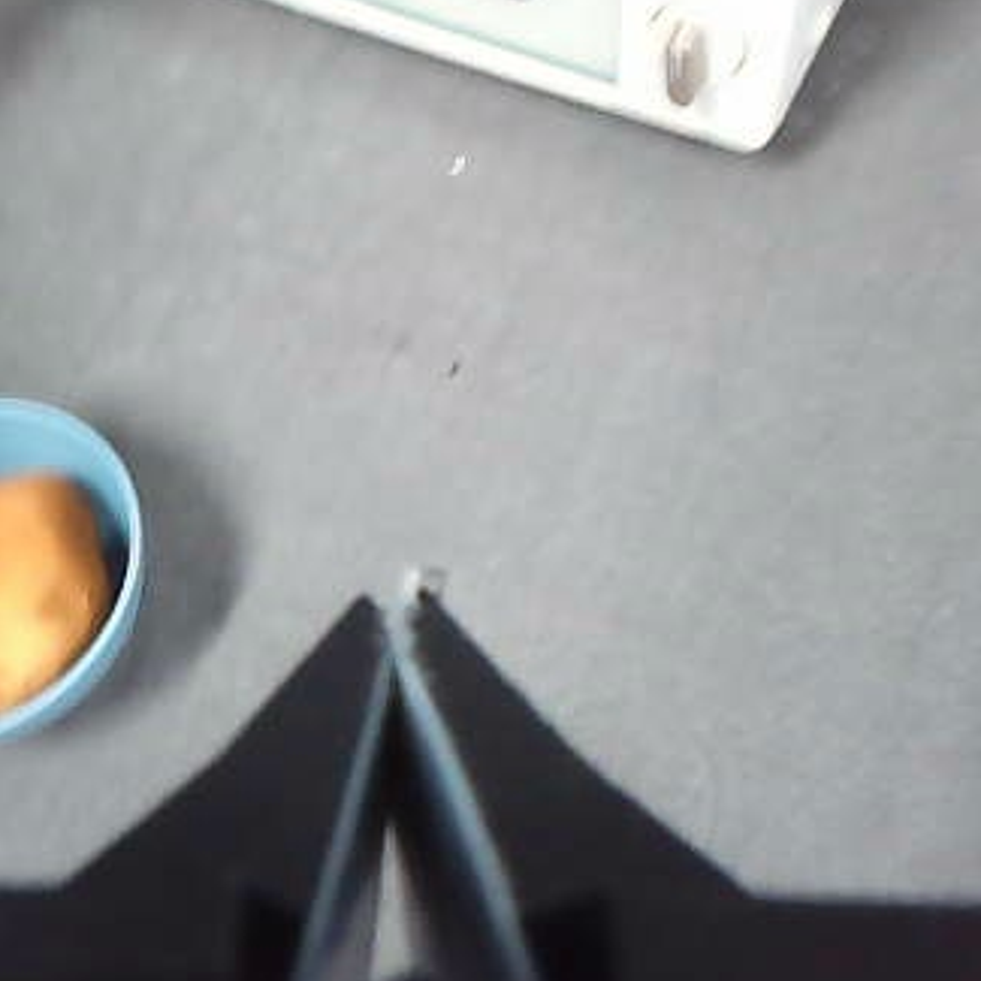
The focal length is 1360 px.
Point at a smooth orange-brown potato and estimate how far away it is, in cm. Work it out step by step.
Location: (13, 593)
Opposite edges: (9, 478), (18, 702)
Span in the image = sqrt((18 - 9)^2 + (702 - 478)^2) = 224 px
Actual span: about 7.8 cm
Depth = focal length * actual span / span in the image = 1360 * 7.8 / 224 = 47.4 cm
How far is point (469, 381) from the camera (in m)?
0.536
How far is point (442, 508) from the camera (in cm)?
51.2
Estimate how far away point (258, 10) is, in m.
0.644
